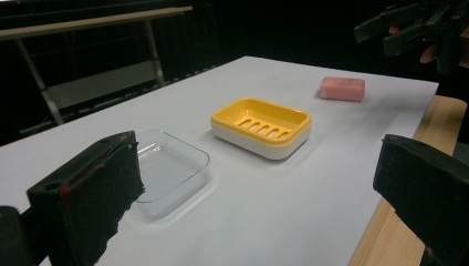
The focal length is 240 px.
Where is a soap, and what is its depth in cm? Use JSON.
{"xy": [342, 88], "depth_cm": 43.7}
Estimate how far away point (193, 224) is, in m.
0.237
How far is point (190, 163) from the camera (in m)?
0.319
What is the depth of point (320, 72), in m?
0.599
